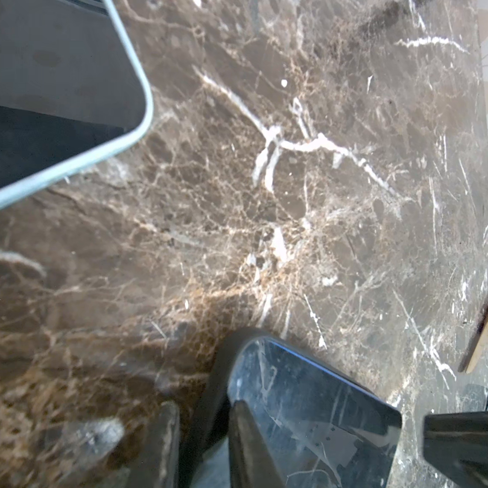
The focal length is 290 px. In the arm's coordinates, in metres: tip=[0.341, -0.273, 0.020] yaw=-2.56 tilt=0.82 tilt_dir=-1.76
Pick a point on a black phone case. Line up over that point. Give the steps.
Black phone case: at (215, 375)
Spot straight below the gripper: (194, 417)
Gap right in the picture ≈ 0.009 m
Gap up in the picture ≈ 0.011 m
Picture right, in the arm's axes = (cos(yaw), sin(yaw)) = (cos(-2.56), sin(-2.56)) = (-0.836, -0.549)
Picture up, in the arm's axes = (-sin(yaw), cos(yaw)) = (0.549, -0.836)
Move = gap right · picture right + gap up · picture up = 0.009 · (-0.836, -0.549) + 0.011 · (0.549, -0.836) = (-0.001, -0.014) m
New position = tip + move = (0.341, -0.273) + (-0.001, -0.014) = (0.340, -0.287) m
Distance to move = √((-0.001)² + (-0.014)²) = 0.014 m
Lined up to begin with (within 0.02 m)? 0.014 < 0.02, so yes
